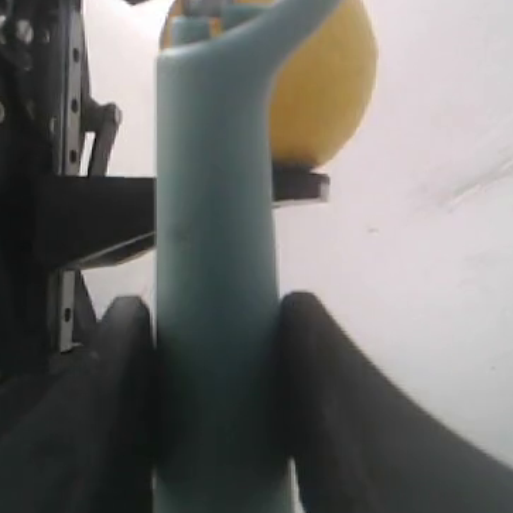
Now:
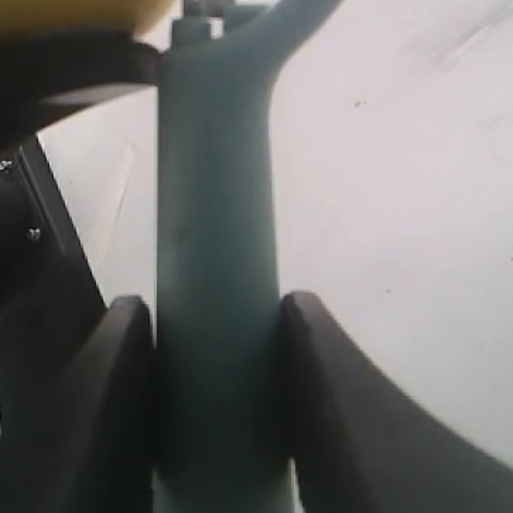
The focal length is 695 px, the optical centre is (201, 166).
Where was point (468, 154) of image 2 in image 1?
[461, 282]
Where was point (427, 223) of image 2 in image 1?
[425, 335]
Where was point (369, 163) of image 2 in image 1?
[378, 280]
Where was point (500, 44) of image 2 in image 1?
[491, 199]
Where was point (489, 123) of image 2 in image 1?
[479, 260]
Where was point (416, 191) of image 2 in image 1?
[417, 307]
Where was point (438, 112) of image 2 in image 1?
[438, 245]
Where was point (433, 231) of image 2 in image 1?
[429, 341]
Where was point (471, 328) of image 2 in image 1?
[458, 425]
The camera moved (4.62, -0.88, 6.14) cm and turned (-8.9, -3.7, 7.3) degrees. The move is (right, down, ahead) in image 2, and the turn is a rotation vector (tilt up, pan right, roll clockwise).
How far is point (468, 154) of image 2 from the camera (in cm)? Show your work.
Same point in image 1: (461, 282)
Lens distortion: small
Corrected for the turn = (461, 282) rotated by (8.9, 3.7, -7.3) degrees = (517, 138)
Shift in x = 517 - 468 = 49 px
Pixels from centre = 517 - 201 = 316 px
Depth = (focal length * move right - pixels from centre * move ahead) / shift = (695 * 4.62 - 316 * 6.14) / 49 = (3210.9 - 1940.24) / 49 = 1270.66 / 49 = 25.9 cm
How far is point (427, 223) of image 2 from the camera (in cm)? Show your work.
Same point in image 1: (425, 335)
Lens distortion: small
Corrected for the turn = (425, 335) rotated by (8.9, 3.7, -7.3) degrees = (483, 194)
Shift in x = 483 - 427 = 56 px
Pixels from centre = 483 - 201 = 282 px
Depth = (focal length * move right - pixels from centre * move ahead) / shift = (695 * 4.62 - 282 * 6.14) / 56 = (3210.9 - 1731.48) / 56 = 1479.42 / 56 = 26.4 cm
